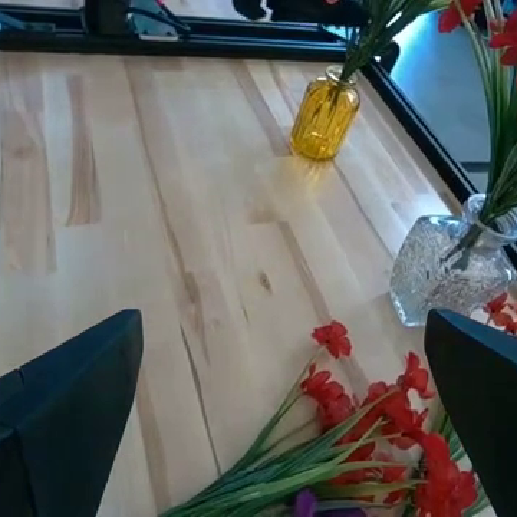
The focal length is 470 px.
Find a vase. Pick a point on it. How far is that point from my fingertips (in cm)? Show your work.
Where the fingertips would meet: pixel (297, 333), depth ≈ 10.9 cm
Vase: pixel (453, 272), depth ≈ 36.1 cm
Forward = object depth − fingertip depth = 36.1 − 10.9 = 25.2 cm
Right of the fingertips ≈ 14.5 cm
Down from the fingertips ≈ -0.4 cm
Distance = √(forward² + right² + down²) = √(25.2² + 14.5² + (-0.4)²) = 29.1 cm
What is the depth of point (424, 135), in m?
0.608
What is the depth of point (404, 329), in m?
0.419
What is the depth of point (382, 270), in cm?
45.8
